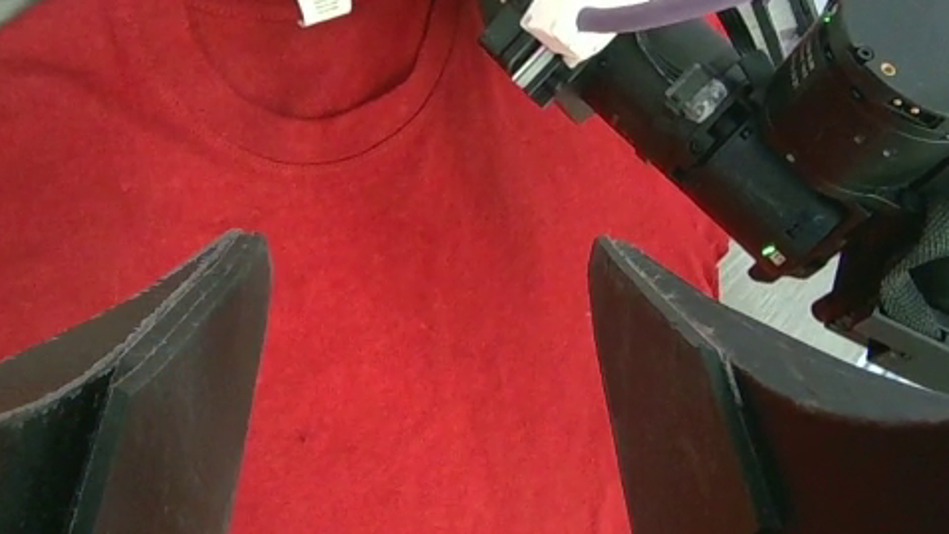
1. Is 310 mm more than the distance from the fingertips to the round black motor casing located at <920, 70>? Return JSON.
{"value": true}
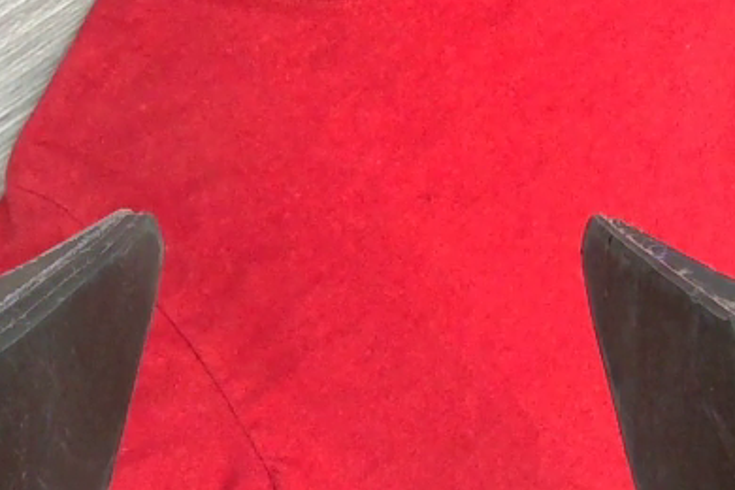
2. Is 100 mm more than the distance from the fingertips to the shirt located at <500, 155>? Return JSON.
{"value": false}
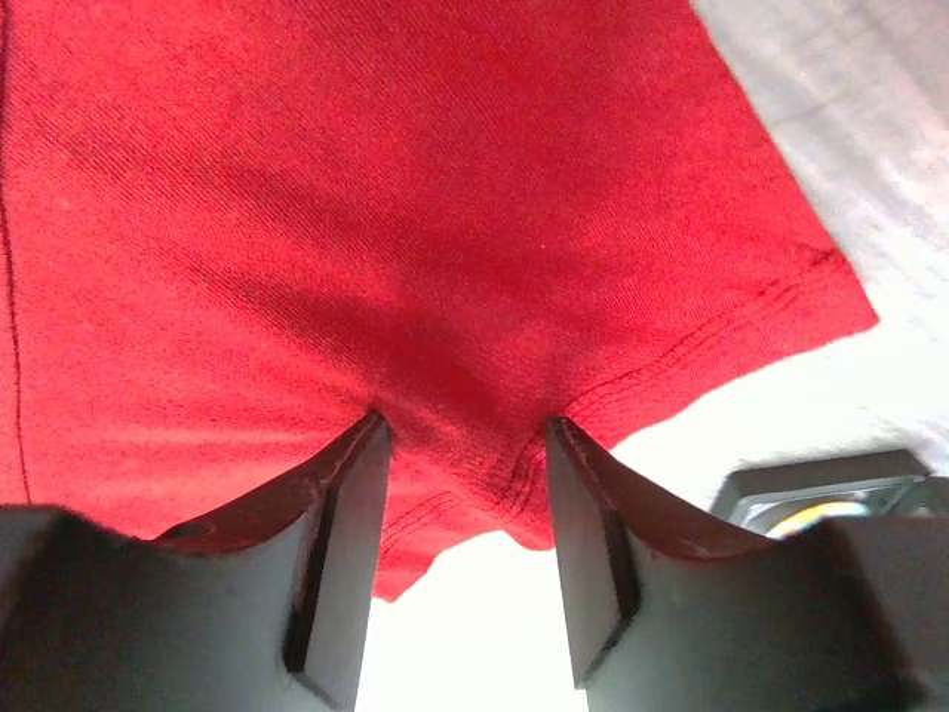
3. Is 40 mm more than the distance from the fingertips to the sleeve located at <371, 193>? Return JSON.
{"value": false}
